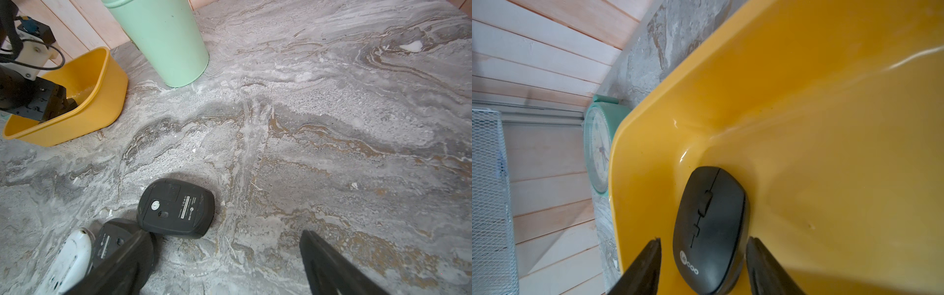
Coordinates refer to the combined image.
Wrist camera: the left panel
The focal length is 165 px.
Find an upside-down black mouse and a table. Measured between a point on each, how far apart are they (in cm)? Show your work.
Upside-down black mouse: pixel (176, 208), depth ≈ 19.3 cm
Table: pixel (332, 127), depth ≈ 20.5 cm
Difference across the image ≈ 21.0 cm
Depth difference = 20.5 - 19.3 = 1.2 cm
Total distance = √(difference across the image² + depth difference²) = √(21.0² + 1.2²) = 21.0 cm
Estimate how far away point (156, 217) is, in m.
0.193
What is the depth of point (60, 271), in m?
0.214
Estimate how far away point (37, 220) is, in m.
0.298
